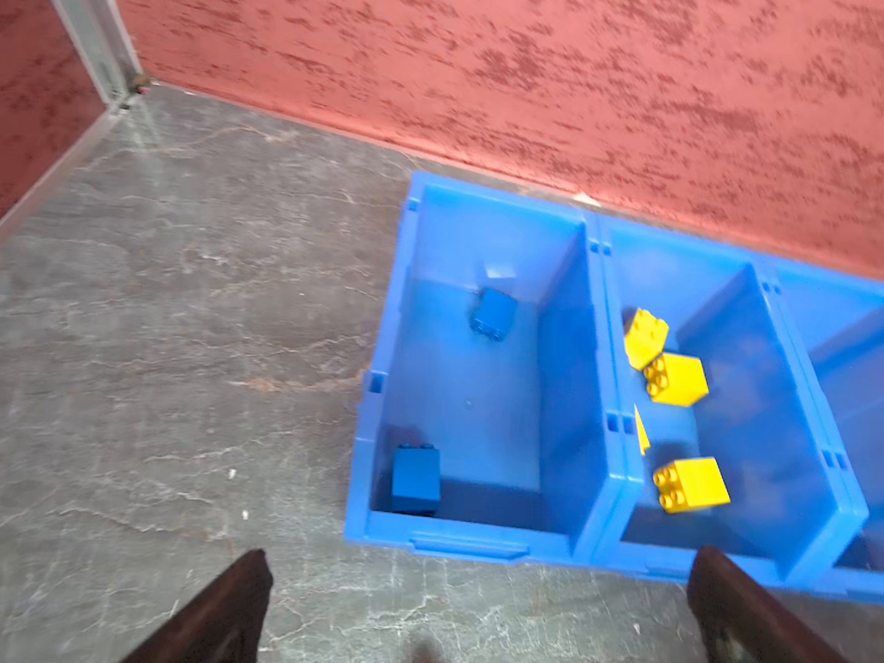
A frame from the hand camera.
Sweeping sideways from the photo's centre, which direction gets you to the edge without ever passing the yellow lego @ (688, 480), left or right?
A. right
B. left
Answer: B
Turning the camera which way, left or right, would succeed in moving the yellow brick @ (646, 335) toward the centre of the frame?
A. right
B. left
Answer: A
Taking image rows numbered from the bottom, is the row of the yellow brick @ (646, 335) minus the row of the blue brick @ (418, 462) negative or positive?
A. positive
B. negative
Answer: A
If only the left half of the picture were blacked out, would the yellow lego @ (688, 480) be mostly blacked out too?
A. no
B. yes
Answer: A
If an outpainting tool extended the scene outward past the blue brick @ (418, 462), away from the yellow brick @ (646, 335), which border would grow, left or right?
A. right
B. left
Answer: B
